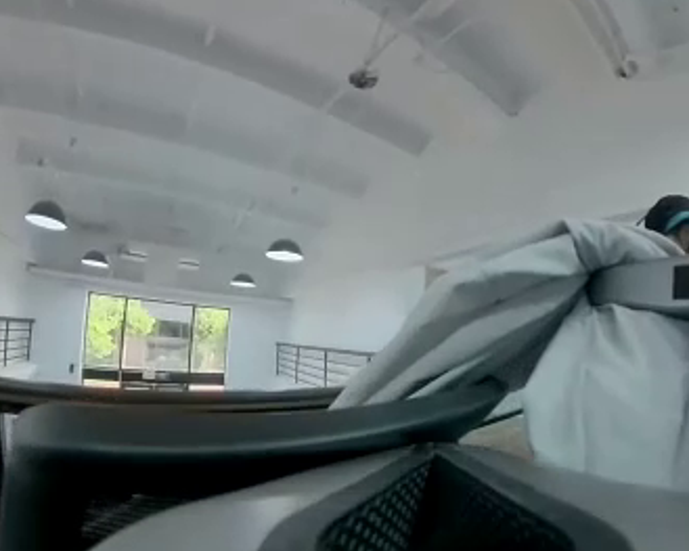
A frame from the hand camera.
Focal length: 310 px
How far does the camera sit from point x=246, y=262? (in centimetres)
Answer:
697 cm
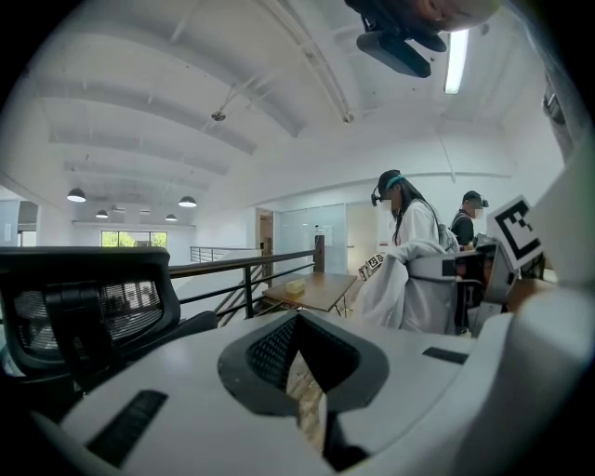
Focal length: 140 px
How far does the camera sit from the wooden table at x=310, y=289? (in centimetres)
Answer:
133 cm
